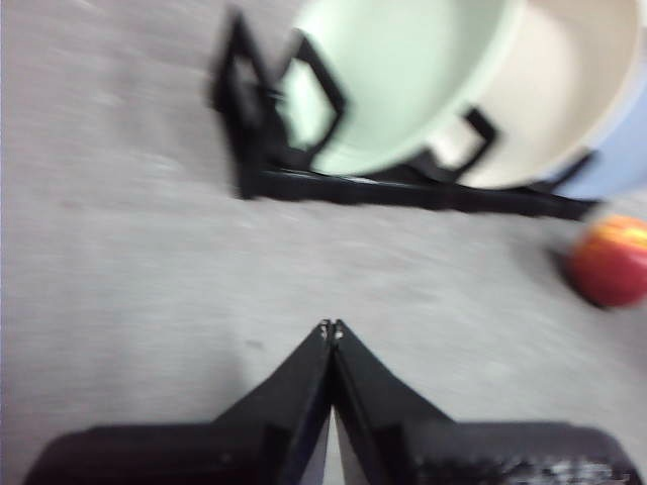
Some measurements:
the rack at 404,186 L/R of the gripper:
right
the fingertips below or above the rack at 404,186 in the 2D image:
below
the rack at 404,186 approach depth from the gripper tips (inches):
10
